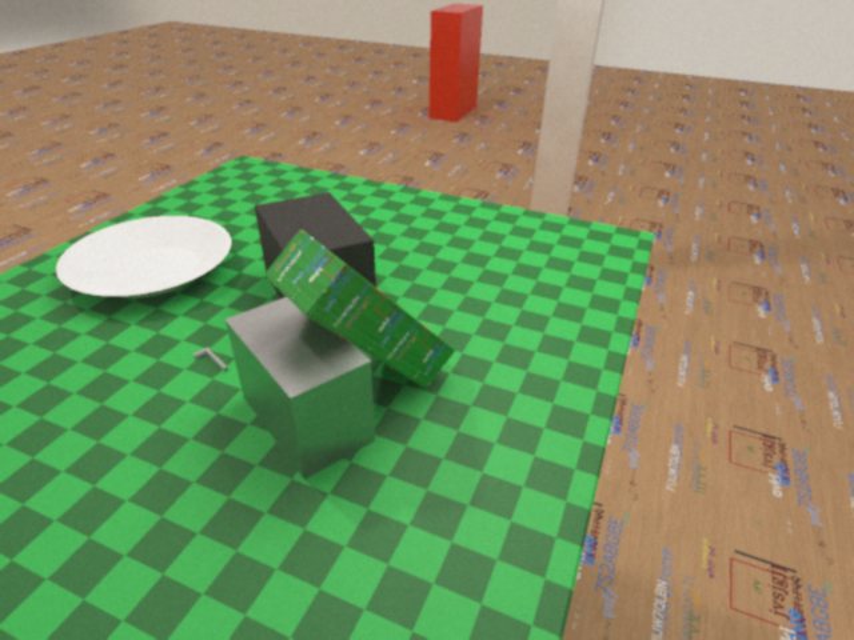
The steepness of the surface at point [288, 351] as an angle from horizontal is 0°.
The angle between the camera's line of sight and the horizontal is 36°.
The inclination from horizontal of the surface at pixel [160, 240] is 26°.
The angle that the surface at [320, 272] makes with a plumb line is 50°.
